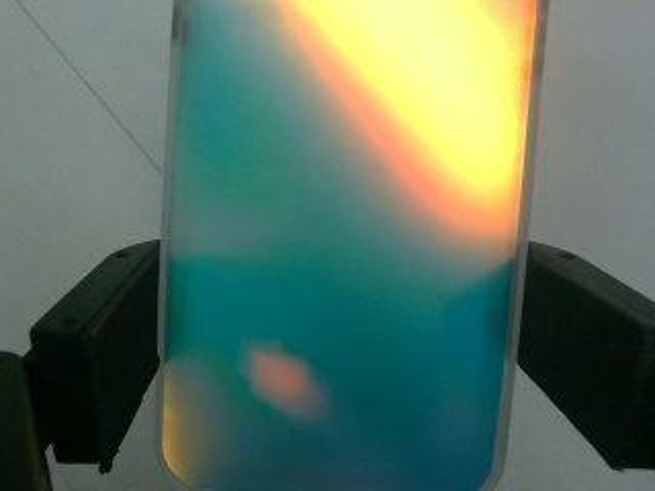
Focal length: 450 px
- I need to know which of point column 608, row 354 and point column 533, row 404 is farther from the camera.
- point column 533, row 404
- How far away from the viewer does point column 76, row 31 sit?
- approximately 19.8 cm
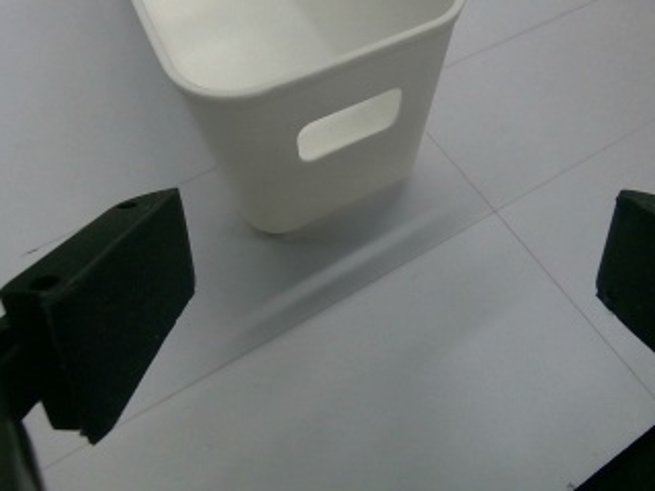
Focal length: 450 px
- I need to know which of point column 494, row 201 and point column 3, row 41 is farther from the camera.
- point column 3, row 41
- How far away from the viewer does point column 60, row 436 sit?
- approximately 17.4 cm
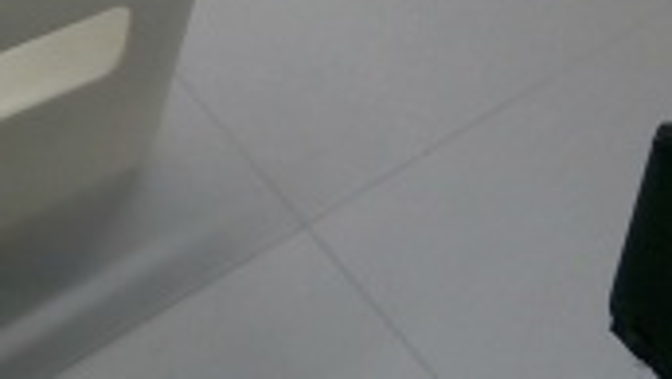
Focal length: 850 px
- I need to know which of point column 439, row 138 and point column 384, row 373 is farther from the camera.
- point column 439, row 138
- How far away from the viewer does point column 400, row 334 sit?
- approximately 21.7 cm
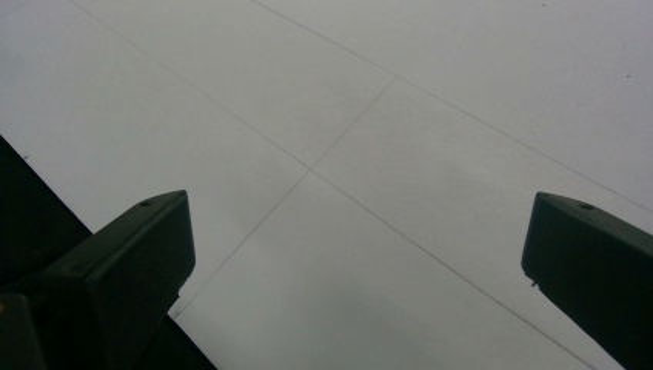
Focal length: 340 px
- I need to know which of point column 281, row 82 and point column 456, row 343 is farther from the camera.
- point column 281, row 82
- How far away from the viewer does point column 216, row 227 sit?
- approximately 19.4 cm
